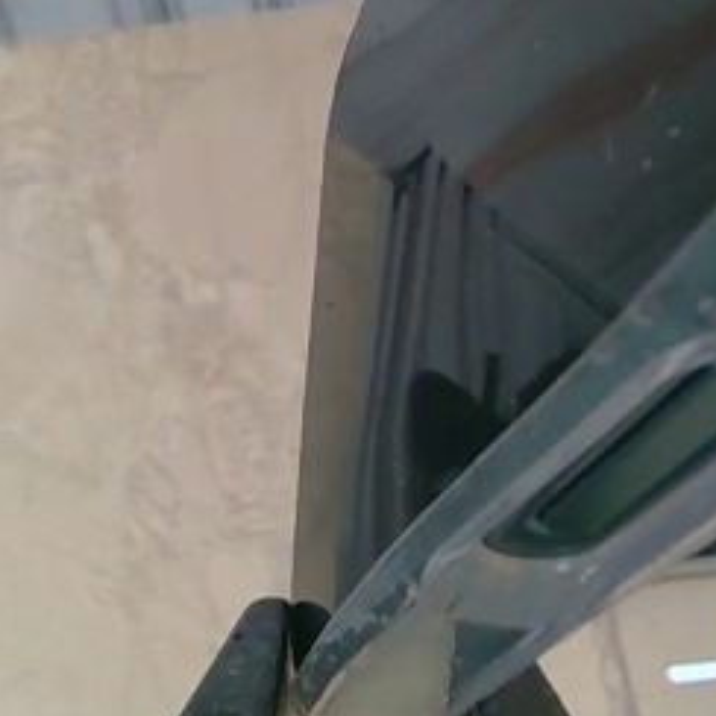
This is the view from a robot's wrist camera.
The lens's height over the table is 15.9 inches.
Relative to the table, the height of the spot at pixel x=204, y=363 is 0.0 inches.
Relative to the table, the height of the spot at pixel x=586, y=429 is 13.9 inches.
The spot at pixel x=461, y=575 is 13.3 inches above the table.
